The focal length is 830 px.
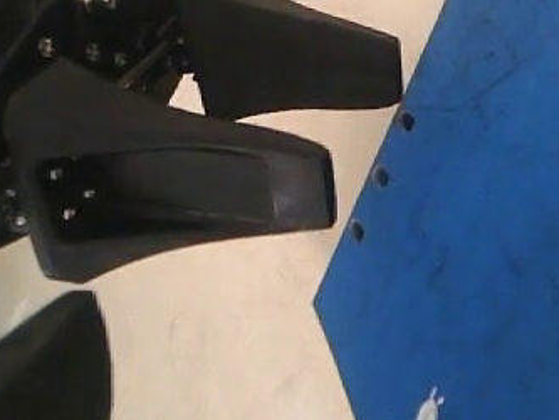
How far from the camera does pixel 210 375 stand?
0.363 meters

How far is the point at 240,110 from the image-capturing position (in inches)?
9.53

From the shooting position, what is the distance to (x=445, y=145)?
0.578 ft

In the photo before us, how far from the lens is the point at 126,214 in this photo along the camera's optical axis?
0.190 m

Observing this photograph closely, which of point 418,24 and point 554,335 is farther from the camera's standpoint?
point 418,24

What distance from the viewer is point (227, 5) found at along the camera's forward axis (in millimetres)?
224

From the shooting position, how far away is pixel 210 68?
235mm

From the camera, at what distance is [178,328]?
0.401 metres

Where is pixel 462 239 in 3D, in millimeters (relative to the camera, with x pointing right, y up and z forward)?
(36, -6, 160)

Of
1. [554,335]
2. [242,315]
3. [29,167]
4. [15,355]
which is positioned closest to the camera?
[15,355]

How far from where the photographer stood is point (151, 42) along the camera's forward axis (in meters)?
0.228

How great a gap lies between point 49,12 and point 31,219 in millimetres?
53

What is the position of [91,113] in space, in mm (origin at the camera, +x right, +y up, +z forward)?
(-40, 21, 182)

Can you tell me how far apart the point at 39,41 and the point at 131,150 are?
4.6 cm

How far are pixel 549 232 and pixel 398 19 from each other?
181 millimetres

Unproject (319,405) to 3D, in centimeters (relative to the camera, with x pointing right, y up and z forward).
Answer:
(1.4, -6.6, 29.1)

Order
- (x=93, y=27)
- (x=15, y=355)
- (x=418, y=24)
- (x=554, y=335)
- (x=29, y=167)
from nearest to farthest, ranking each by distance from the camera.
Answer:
(x=15, y=355) → (x=554, y=335) → (x=29, y=167) → (x=93, y=27) → (x=418, y=24)

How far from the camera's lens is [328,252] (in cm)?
30.7

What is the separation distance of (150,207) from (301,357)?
136 millimetres

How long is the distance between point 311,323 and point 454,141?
0.482ft

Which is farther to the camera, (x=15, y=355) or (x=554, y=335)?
(x=554, y=335)

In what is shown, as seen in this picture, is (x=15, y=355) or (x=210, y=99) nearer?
(x=15, y=355)
